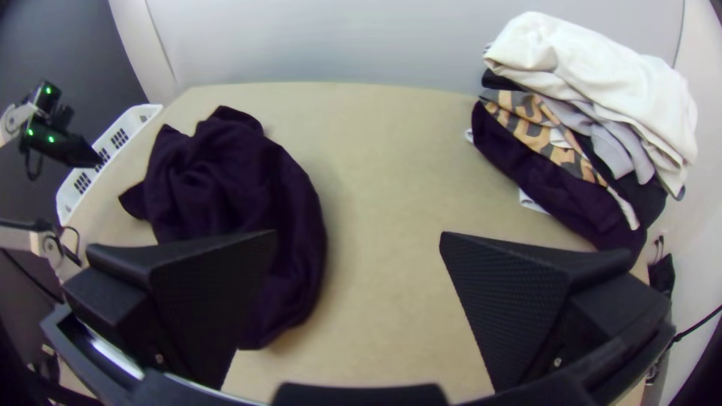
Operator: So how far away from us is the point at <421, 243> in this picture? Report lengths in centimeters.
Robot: About 27.2 cm.
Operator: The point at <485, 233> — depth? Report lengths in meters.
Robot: 0.268 m, roughly.
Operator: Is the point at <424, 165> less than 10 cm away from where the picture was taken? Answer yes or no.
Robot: no
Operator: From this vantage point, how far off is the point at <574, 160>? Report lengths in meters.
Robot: Roughly 0.233 m from the viewpoint.
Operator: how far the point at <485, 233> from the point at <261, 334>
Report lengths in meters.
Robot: Estimated: 0.260 m.
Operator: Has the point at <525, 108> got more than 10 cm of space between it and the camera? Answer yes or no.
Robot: yes
